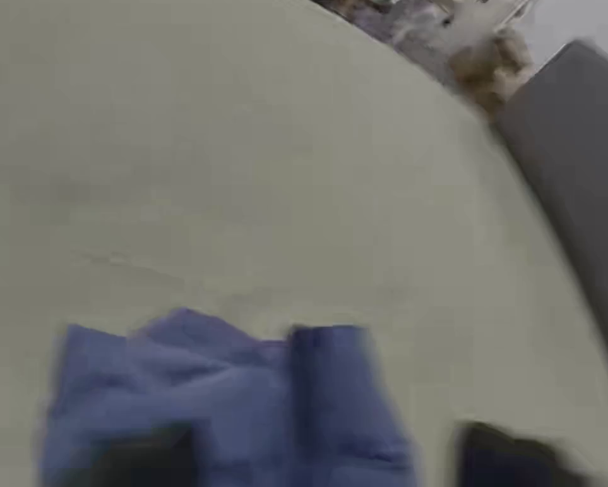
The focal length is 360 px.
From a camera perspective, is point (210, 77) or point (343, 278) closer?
point (343, 278)

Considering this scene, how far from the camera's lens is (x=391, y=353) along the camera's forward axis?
0.983ft

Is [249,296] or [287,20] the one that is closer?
[249,296]

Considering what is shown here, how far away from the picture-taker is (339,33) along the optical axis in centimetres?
87.1

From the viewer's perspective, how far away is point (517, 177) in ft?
3.067

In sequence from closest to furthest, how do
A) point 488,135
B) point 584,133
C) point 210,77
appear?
point 210,77, point 584,133, point 488,135

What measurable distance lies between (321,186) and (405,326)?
17.7cm

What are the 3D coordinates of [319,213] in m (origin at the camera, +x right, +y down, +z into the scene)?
(0.015, -0.031, 0.366)

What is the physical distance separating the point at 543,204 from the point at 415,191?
66.5cm

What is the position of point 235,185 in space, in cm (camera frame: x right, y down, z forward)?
(-6.5, -5.5, 33.1)

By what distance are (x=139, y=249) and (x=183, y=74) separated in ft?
0.861

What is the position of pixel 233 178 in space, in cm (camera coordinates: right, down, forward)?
(-6.7, -6.2, 33.6)

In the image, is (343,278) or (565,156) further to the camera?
(565,156)

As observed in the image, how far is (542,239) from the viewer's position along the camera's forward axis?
0.720 metres

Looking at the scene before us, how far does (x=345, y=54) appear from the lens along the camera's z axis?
758 mm

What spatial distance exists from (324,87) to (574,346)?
63.4 cm

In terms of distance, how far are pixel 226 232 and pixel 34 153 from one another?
0.594ft

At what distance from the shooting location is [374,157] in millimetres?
503

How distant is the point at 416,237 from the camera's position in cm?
43.2

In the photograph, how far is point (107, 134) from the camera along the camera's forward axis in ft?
0.949

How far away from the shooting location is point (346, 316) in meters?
0.302

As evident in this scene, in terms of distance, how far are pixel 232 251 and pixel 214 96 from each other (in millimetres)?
221

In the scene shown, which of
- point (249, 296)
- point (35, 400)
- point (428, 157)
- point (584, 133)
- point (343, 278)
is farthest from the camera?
point (584, 133)
